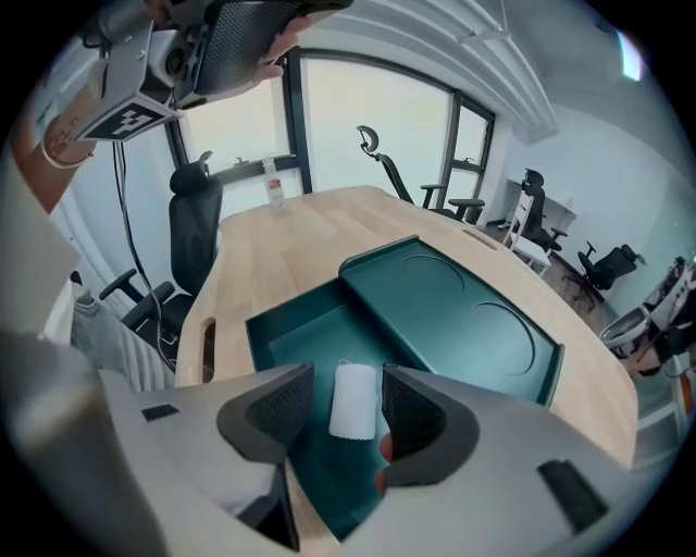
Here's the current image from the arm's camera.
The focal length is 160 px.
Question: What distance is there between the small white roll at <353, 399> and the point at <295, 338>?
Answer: 11.3 cm

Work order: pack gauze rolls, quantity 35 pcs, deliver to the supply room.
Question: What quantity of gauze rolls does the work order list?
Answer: 35 pcs

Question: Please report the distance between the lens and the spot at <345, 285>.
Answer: 20.1 cm

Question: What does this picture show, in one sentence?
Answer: A gripper's two jaws are around a small white roll above a dark green tray on a wooden table in a bright room.

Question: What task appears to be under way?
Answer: A gripper seems to be picking up or putting down a small white object at a green tray.

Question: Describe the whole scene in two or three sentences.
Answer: A fisheye view looks over a light wooden table holding dark green trays, with gripper jaws in the foreground around a white cylindrical item. Black office chairs stand around the room, and large windows let in light behind the table. At the upper left, a hand holds another device with a black-and-white marker on it.

